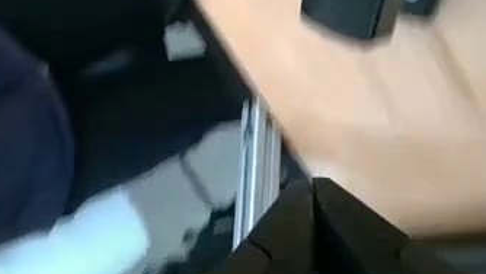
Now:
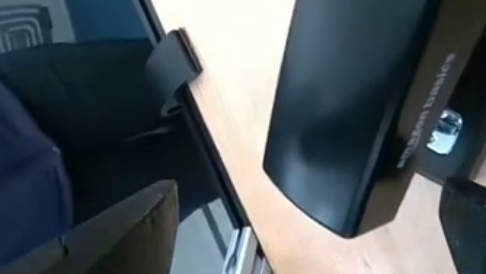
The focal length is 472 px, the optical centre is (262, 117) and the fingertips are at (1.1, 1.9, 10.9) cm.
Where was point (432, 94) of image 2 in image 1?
out of view
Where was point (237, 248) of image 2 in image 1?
[250, 119]
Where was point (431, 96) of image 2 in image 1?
out of view
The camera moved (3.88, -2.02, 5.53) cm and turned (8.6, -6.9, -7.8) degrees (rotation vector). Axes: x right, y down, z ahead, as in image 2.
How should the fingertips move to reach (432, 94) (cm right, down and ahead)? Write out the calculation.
Match in image 1: out of view, so can't triangulate
Depth ≈ 9.3 cm
Right of the camera = (x - centre x) * depth / focal length = (432 - 262) * 9.3 / 472 = 3.3 cm
Down from the camera = (y - centre y) * depth / focal length = (94 - 117) * 9.3 / 472 = -0.5 cm
Offset = (right, down, depth) - fingertips = (3.3, -0.5, 9.3) - (1.1, 1.9, 10.9) = (2.2, -2.4, -1.6) cm
Between the fingers? no
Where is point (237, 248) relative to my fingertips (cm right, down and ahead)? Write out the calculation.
Match in image 1: (250, 119)
Lens distortion: small
With the camera's turn undone = (250, 119) rotated by (-8.6, 6.9, 7.8) degrees = (302, 193)
Parallax in x = 302 - 237 = 65 px
Pixels from centre = 302 - 262 = 40 px
Depth = (focal length * move right - pixels from centre * move ahead) / parallax = (472 * 3.88 - 40 * 5.53) / 65 = (1831.36 - 221.2) / 65 = 1610.16 / 65 = 24.8 cm
Right of the camera = (x - centre x) * depth / focal length = (237 - 262) * 24.8 / 472 = -1.3 cm
Down from the camera = (y - centre y) * depth / focal length = (248 - 117) * 24.8 / 472 = 6.9 cm
Offset = (right, down, depth) - fingertips = (-1.3, 6.9, 24.8) - (1.1, 1.9, 10.9) = (-2.4, 5.0, 13.9) cm
Between the fingers? no
